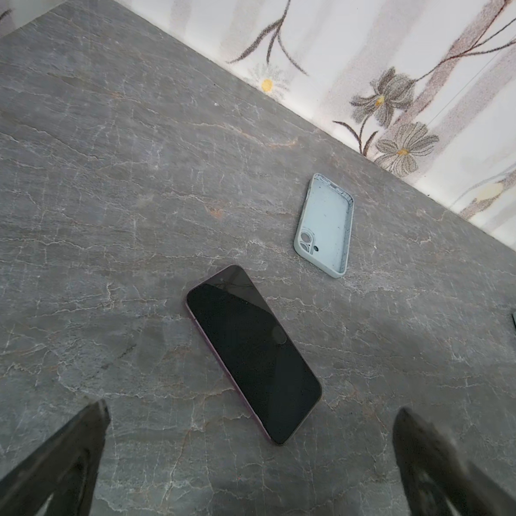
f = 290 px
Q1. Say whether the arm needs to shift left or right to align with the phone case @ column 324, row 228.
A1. Right.

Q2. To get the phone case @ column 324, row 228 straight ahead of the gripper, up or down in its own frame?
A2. Down.

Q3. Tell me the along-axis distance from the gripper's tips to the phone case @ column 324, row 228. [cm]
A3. 30.1 centimetres.

